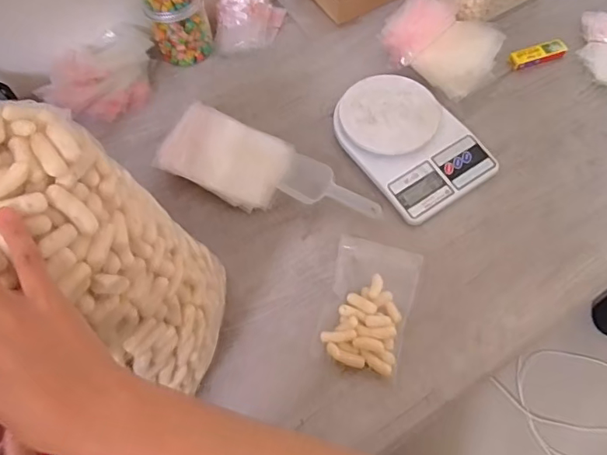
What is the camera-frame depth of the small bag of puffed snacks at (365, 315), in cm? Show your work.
Edges: (383, 244), (352, 369)
Actual span across the view ≈ 14.8 cm
Span in pixels = √((383 − 352)² + (369 − 244)²) = 129 px
Focal length ≈ 500 px
Distance = focal length × actual span / span in pixels = 500 × 14.8 / 129 = 57.4 cm
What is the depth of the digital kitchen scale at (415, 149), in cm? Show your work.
Edges: (357, 82), (458, 199)
Actual span across the view ≈ 21.3 cm
Span in pixels = √((458 − 357)² + (199 − 82)²) = 155 px
Distance = focal length × actual span / span in pixels = 500 × 21.3 / 155 = 68.7 cm
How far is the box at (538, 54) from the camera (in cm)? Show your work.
Edges: (508, 63), (567, 45)
Actual span across the view ≈ 9.5 cm
Span in pixels = √((567 − 508)² + (63 − 45)²) = 62 px
Distance = focal length × actual span / span in pixels = 500 × 9.5 / 62 = 76.6 cm
